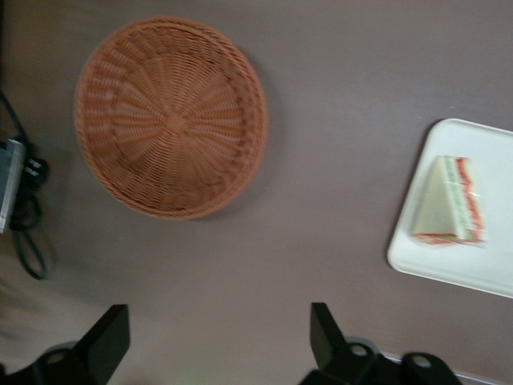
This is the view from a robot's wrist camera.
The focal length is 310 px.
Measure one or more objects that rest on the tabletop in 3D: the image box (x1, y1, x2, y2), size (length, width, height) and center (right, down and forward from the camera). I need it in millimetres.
1. brown wicker basket: [75, 17, 267, 220]; [284, 283, 58]; [-128, -108, 489] mm

